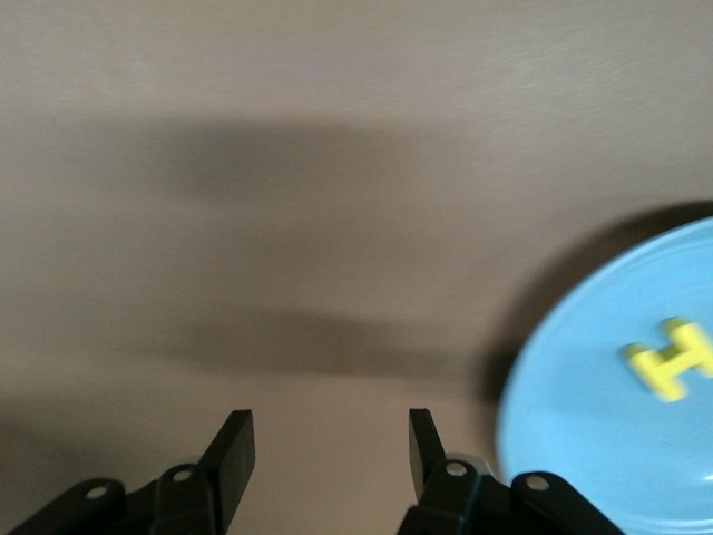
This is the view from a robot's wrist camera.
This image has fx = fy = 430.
the blue plate near (579,447) range from camera: 217 mm.
the spot at (471,352) range from camera: 210 mm.
the spot at (497,301) range from camera: 200 mm.
